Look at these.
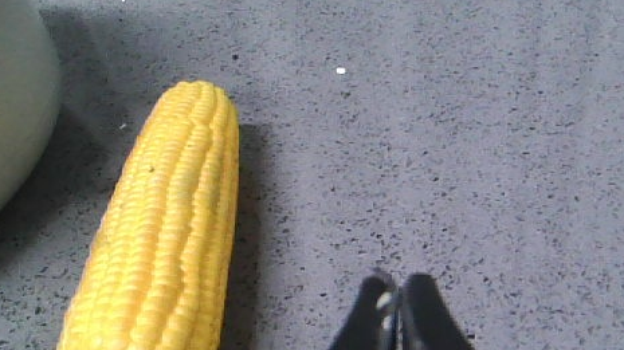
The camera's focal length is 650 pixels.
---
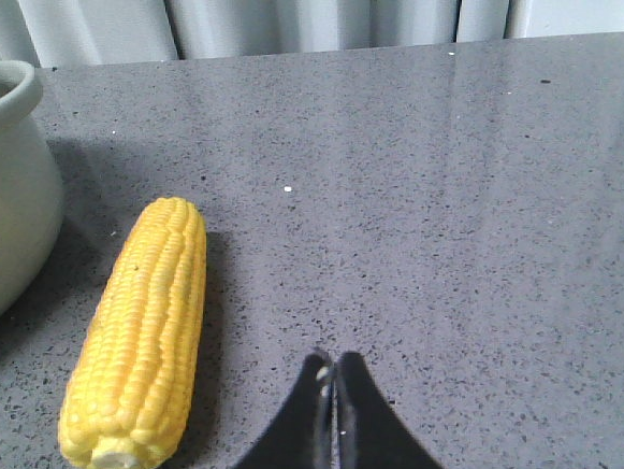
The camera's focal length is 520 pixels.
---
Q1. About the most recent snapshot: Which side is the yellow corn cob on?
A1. left

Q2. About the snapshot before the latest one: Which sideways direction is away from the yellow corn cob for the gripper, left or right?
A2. right

